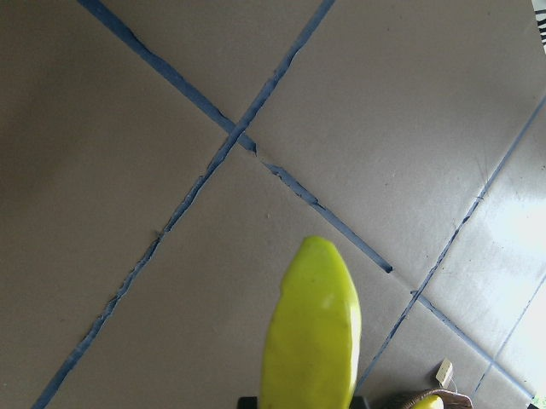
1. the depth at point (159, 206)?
It's roughly 32.6cm from the lens.
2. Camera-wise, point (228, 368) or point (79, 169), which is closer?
Point (79, 169) is the nearer one.
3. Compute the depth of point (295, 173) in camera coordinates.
About 39.4cm.
